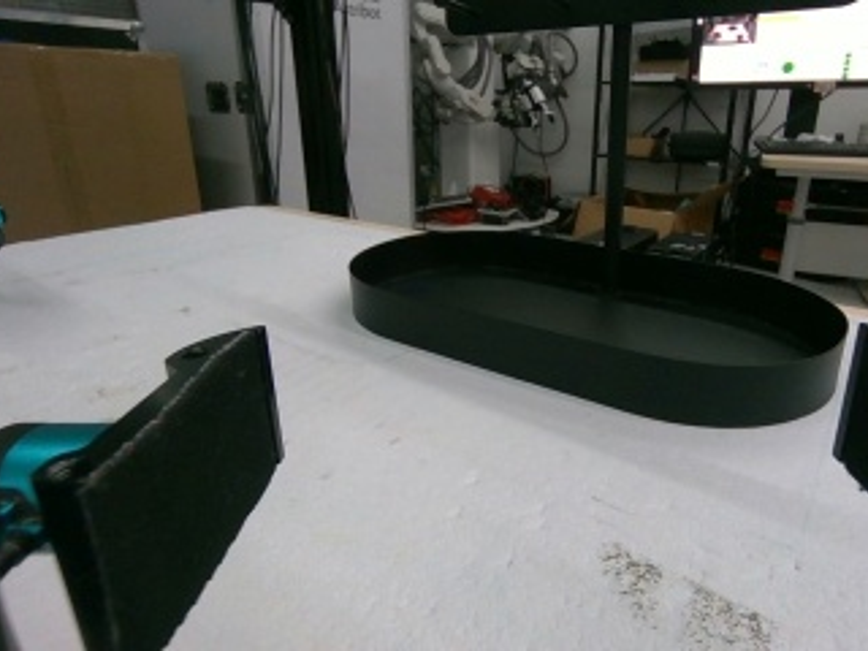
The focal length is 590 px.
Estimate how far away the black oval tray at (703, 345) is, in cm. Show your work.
True span ~ 25.2 cm
Edge pixels: (353, 284), (836, 368)
Span in the image = sqrt((836 - 353)**2 + (368 - 284)**2) = 490 px
Distance = focal length * true span / span in the image = 590 * 25.2 / 490 = 30.3 cm
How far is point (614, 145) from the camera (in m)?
0.366
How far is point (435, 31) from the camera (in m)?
2.814
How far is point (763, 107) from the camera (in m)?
2.919
